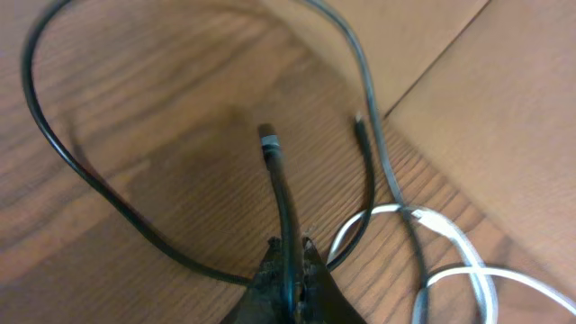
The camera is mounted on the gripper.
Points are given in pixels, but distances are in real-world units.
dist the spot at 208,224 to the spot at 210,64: 0.122 meters.
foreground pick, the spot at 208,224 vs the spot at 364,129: The spot at 208,224.
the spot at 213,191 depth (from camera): 0.183 meters.
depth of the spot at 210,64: 0.223 meters.
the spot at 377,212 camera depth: 0.198 meters.
